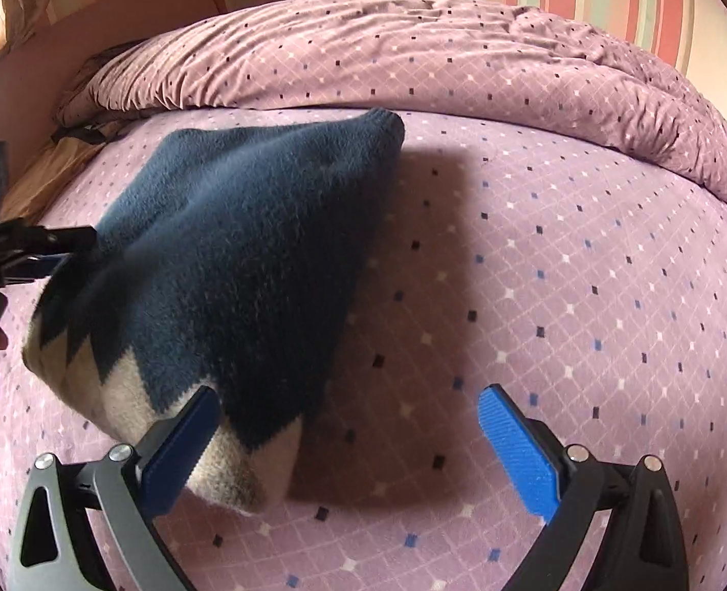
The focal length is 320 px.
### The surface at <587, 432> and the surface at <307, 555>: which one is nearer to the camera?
the surface at <307, 555>

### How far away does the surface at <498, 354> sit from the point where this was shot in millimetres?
191 mm

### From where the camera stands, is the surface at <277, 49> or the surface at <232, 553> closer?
the surface at <232, 553>

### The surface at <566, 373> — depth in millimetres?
178 mm

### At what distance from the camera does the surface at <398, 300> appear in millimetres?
219 mm

